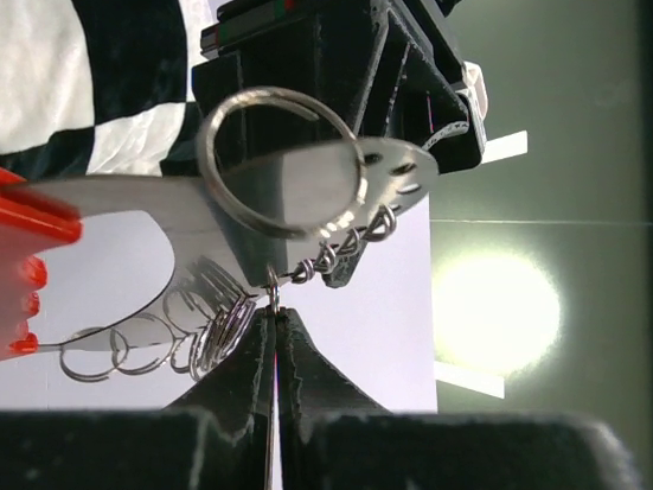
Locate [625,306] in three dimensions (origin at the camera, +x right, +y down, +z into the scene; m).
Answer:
(0.829, 0.173, 1.495)

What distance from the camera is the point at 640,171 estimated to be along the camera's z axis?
1510mm

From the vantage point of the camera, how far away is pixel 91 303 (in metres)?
0.745

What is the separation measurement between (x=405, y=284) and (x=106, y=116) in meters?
0.664

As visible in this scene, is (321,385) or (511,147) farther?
(511,147)

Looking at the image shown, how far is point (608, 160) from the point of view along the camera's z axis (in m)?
1.503

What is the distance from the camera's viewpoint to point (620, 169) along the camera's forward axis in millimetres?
1505

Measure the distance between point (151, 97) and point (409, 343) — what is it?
684 mm

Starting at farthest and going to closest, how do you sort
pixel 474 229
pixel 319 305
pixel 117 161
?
pixel 474 229 > pixel 319 305 > pixel 117 161

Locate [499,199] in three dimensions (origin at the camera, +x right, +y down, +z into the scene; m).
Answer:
(0.472, -0.123, 1.461)

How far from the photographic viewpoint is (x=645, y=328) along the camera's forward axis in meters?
1.501

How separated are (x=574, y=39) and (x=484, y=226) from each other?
58.5 cm

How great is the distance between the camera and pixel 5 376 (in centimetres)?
68.1

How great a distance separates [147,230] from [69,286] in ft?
0.474

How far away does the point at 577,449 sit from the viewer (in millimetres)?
34

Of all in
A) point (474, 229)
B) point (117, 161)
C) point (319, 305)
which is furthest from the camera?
point (474, 229)

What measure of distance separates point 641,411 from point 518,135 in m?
0.843

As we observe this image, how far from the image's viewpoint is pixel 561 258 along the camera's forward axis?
4.851 feet

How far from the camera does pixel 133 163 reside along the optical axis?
68.5 centimetres

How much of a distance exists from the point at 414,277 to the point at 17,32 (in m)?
0.796

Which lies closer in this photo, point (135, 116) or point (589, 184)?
point (135, 116)

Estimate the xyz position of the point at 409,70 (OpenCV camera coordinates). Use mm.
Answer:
(28, -59, 178)

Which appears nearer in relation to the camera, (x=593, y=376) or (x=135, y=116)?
(x=135, y=116)
